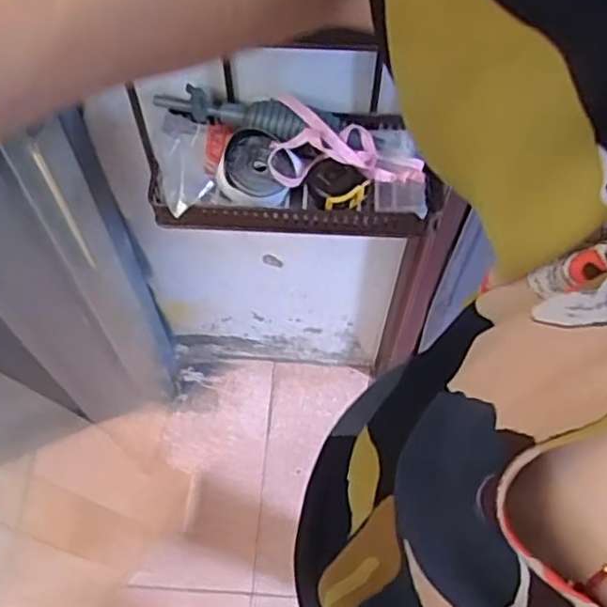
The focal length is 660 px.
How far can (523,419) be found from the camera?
245mm

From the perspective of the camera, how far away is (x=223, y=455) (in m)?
1.444

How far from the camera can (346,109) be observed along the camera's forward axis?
2.706ft

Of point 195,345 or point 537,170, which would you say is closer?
point 537,170

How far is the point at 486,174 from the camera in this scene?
0.894 ft

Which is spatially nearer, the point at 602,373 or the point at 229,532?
the point at 602,373

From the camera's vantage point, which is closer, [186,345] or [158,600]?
[158,600]

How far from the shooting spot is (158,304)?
1328 millimetres

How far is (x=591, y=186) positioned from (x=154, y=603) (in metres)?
1.281

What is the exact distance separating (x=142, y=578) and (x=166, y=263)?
63.4 cm

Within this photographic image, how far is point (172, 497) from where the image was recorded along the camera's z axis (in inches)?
54.78

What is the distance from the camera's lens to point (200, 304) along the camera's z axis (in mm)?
1333

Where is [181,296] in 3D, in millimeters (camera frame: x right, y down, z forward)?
(-240, -14, 1300)

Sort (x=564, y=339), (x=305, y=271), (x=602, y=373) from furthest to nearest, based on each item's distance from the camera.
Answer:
1. (x=305, y=271)
2. (x=564, y=339)
3. (x=602, y=373)

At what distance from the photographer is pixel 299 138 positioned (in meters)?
0.782

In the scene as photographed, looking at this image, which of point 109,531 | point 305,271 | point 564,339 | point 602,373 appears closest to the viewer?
point 602,373

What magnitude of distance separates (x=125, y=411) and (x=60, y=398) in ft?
1.402

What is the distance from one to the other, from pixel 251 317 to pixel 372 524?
3.204ft

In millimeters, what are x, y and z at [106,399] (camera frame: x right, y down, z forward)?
(-401, 196, 1341)

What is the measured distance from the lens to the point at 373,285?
1.236 metres

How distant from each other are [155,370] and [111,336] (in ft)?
0.744

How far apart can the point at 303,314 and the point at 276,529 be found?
0.456 meters

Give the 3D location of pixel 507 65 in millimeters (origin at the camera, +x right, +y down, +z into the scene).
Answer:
(74, -86, 237)
